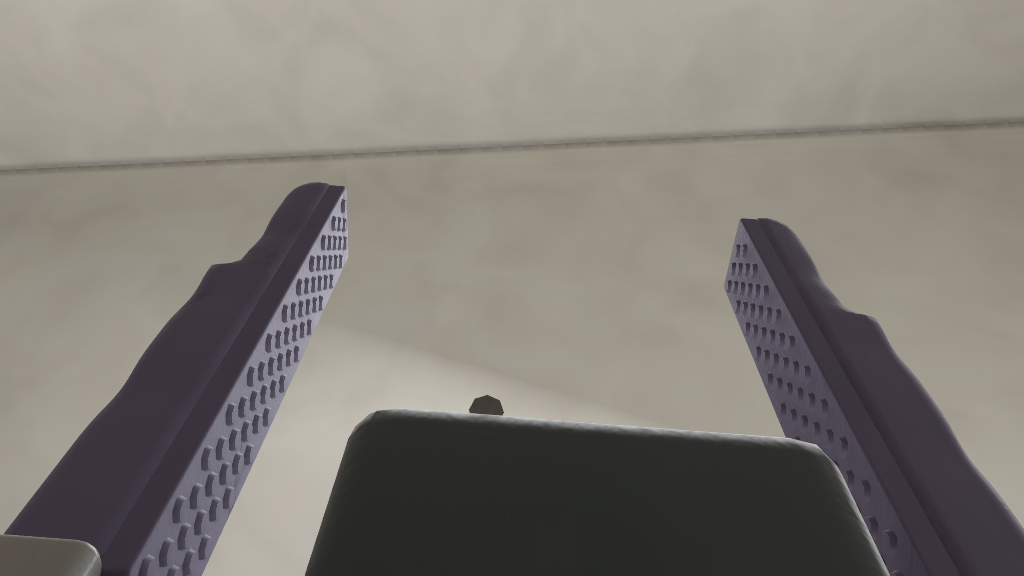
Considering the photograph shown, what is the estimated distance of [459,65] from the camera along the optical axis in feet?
10.125

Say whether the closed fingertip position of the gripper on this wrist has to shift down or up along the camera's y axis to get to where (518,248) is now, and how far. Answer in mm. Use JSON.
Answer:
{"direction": "up", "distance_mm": 133}

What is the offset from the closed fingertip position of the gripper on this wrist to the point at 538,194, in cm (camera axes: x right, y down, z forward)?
(9.8, -35.6, 294.6)

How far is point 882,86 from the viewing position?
317.0 cm

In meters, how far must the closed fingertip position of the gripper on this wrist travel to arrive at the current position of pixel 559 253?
2.707

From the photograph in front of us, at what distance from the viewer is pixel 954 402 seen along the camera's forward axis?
7.640ft

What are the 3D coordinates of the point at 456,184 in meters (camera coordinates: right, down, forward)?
(-0.223, -0.415, 3.186)

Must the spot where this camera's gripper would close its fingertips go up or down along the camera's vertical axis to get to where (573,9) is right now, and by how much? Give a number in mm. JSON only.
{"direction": "up", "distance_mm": 1016}

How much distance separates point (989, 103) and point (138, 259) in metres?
3.406

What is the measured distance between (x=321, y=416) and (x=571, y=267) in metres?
1.000

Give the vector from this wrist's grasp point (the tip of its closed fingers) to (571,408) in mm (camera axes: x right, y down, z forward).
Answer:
(173, 372, 2214)

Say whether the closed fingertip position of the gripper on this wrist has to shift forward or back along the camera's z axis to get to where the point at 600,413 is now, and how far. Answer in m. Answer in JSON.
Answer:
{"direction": "forward", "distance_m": 2.196}

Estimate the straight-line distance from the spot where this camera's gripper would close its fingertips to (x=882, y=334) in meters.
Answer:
0.070

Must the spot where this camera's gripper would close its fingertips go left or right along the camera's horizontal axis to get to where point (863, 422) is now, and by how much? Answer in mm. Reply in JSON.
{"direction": "right", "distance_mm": 41}

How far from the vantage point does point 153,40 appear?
3.000 meters

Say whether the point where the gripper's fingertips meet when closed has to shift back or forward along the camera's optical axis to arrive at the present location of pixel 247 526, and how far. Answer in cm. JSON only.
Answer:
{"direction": "forward", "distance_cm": 199.1}

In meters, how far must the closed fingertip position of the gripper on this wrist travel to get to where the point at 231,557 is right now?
2.191

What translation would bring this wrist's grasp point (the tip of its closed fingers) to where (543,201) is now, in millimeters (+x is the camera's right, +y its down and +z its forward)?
(116, -325, 2914)

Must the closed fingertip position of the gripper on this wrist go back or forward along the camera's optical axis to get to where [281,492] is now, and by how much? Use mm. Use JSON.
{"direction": "forward", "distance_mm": 2060}

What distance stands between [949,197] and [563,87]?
1518mm
